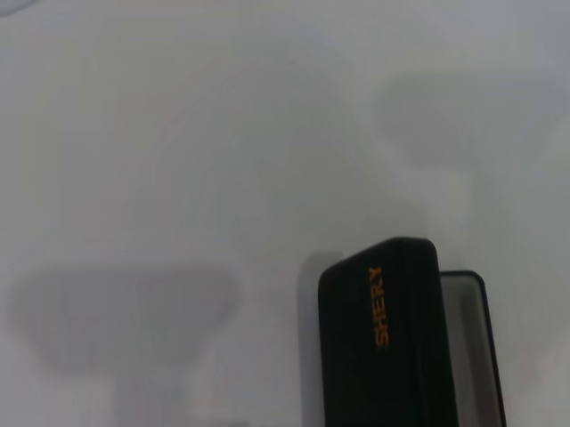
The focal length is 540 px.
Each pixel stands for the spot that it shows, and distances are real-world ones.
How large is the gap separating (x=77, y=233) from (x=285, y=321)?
0.118 m

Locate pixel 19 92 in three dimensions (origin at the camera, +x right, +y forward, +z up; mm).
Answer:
(-149, 315, 71)

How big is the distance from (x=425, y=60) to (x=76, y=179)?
0.211 metres

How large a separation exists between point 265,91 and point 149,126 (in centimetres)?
7.0

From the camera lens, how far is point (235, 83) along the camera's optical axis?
317 millimetres

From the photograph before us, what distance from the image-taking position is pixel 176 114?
12.18 inches

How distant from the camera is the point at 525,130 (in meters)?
0.307

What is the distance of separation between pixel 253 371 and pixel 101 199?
0.122 m

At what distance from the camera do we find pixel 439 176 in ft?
0.976

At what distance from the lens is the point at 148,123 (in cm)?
30.8

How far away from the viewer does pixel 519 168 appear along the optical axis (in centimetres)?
29.9

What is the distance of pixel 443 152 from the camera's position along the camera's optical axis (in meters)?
0.302

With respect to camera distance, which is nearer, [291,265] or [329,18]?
[291,265]

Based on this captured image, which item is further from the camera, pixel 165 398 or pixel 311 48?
pixel 311 48

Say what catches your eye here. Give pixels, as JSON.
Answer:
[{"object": "lid", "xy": [381, 357]}]

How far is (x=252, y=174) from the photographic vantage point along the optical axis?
0.297 metres

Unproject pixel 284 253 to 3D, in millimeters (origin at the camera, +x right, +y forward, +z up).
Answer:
(3, 282, -20)
